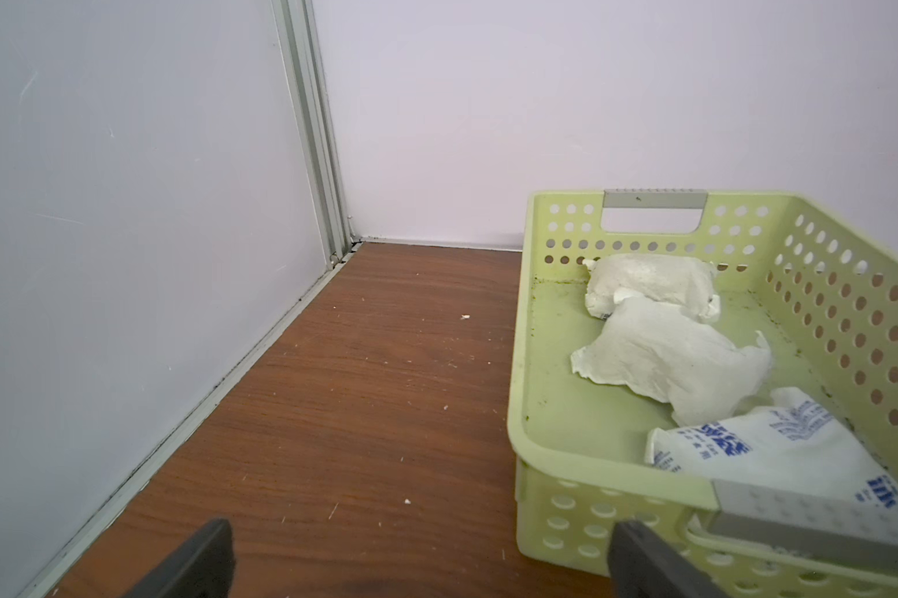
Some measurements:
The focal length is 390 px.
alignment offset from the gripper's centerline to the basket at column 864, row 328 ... Right by 278 millimetres; down by 33 millimetres.
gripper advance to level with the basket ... 146 millimetres.
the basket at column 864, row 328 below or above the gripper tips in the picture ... Above.
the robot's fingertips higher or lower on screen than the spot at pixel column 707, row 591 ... Higher.
